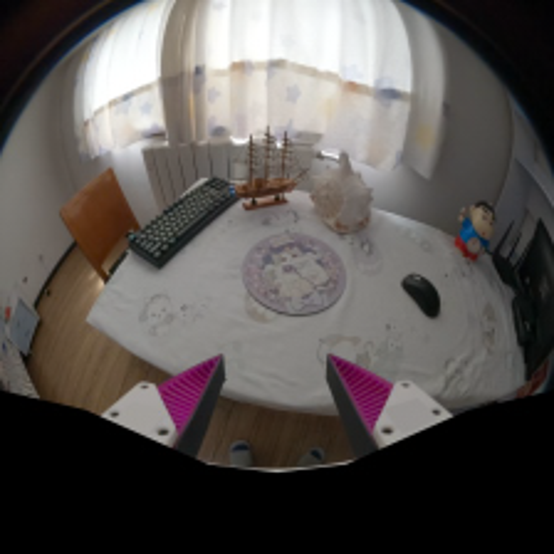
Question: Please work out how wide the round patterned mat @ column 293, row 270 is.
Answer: About 219 mm.

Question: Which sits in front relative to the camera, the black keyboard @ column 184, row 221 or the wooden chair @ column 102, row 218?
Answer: The black keyboard.

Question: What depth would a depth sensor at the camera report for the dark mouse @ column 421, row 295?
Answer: About 411 mm.

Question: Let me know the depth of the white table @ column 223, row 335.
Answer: About 361 mm.

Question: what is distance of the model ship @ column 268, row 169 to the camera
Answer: About 516 mm.

